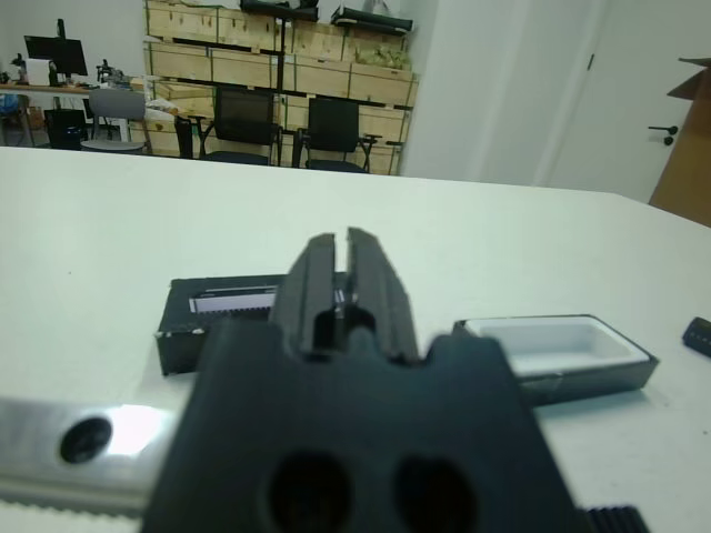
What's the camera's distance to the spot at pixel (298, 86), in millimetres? 2620 millimetres
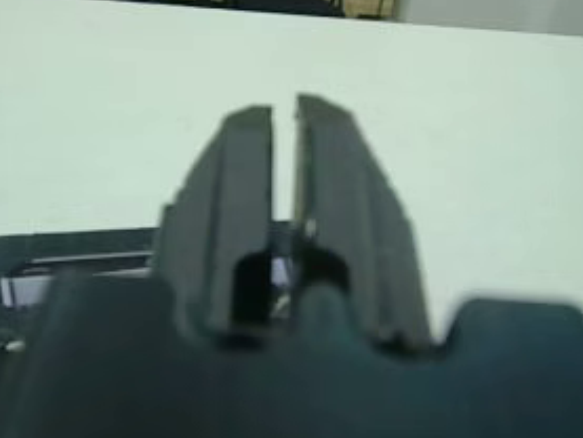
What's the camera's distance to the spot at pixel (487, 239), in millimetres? 284 millimetres
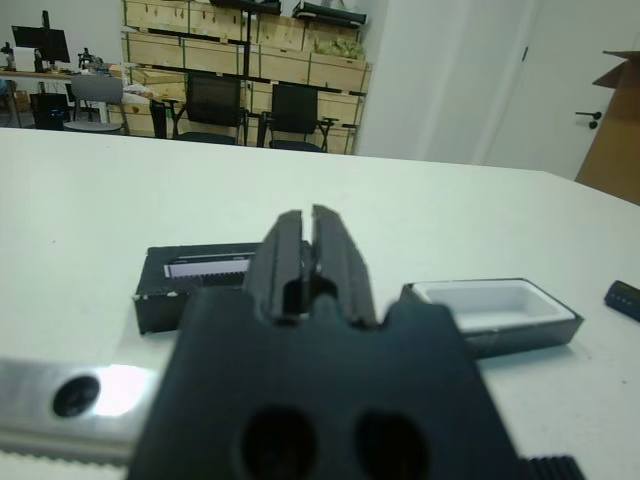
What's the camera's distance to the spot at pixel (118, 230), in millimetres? 257 millimetres
